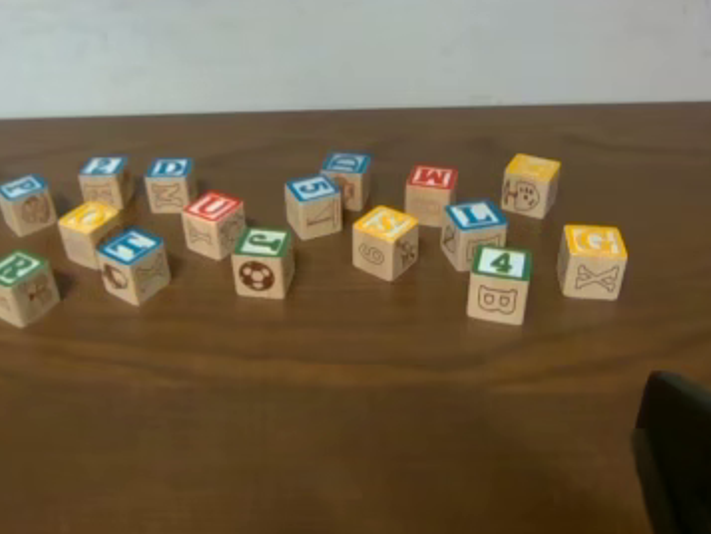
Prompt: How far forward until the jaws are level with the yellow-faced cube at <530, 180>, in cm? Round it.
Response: 33 centimeters

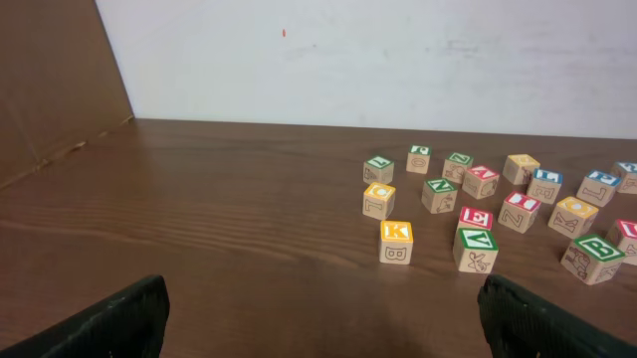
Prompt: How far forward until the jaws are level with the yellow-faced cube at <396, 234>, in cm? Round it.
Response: 19 centimeters

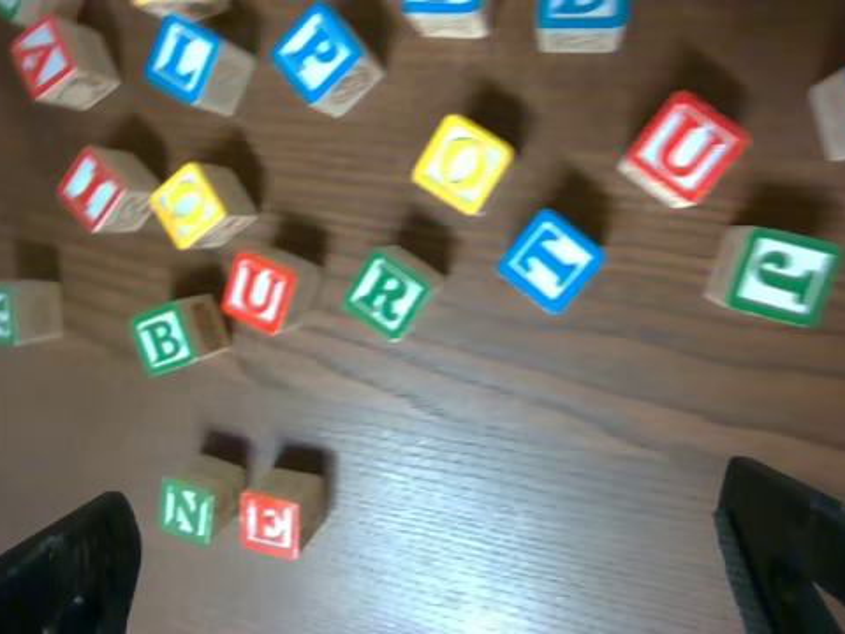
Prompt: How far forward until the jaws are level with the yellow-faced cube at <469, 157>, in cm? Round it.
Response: 15 centimeters

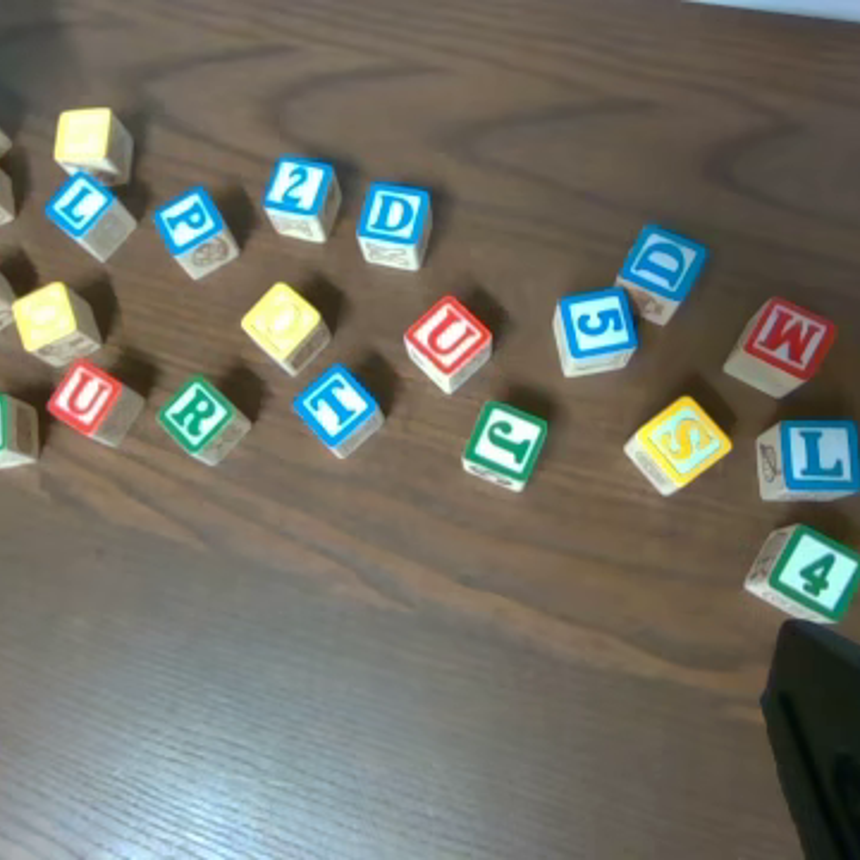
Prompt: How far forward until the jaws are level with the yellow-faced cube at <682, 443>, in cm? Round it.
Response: 23 centimeters

